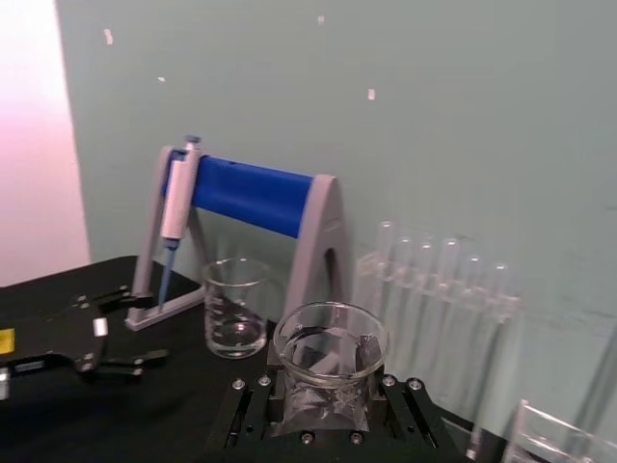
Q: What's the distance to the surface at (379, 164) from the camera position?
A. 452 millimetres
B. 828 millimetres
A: A
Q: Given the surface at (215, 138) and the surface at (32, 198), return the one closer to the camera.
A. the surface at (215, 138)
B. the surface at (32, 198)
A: A
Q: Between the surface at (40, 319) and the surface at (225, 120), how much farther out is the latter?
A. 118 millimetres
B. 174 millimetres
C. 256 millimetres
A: C
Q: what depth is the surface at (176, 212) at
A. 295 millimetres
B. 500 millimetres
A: B
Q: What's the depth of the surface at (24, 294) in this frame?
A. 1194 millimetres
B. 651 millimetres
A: B
